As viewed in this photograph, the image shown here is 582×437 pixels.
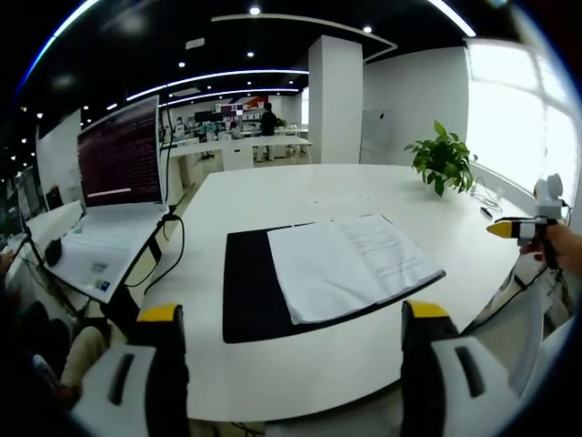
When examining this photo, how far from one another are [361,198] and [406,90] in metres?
3.051

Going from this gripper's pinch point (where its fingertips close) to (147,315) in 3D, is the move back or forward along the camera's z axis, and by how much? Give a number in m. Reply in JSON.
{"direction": "back", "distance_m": 0.045}

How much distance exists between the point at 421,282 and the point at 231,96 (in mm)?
7218

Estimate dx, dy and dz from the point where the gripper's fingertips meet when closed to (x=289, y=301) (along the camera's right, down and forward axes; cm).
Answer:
(-1.0, 8.9, 20.2)

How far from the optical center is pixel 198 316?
0.914 ft

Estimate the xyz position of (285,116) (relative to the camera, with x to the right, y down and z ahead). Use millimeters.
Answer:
(-282, -3615, 6101)

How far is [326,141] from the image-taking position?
2794 mm

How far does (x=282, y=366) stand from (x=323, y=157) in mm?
2979

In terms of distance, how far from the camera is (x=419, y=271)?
0.345 metres

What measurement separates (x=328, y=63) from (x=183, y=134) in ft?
15.211

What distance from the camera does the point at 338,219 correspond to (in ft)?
1.846

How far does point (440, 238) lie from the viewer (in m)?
0.472

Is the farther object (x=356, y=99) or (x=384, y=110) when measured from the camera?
(x=384, y=110)

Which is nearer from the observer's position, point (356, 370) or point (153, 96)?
point (356, 370)

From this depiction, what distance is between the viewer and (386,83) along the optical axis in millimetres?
2636

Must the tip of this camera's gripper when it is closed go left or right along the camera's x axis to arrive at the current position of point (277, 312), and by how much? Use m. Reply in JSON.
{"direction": "left", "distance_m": 0.030}

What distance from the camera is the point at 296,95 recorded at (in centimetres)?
587.3

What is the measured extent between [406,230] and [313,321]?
16.35 inches

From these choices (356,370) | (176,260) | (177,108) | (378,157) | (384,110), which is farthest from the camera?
(177,108)

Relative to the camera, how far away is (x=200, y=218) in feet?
1.940

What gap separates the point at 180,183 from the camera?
253.5cm

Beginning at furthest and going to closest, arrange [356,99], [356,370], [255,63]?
[255,63], [356,99], [356,370]

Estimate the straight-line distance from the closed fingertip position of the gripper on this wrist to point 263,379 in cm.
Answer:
18.6

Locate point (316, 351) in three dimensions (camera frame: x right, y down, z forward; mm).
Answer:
(34, 199, 234)

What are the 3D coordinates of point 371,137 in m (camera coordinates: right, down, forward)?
(1.546, -1.602, 3.314)

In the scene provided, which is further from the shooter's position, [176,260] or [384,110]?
[384,110]

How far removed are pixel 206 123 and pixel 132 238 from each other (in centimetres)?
586.8
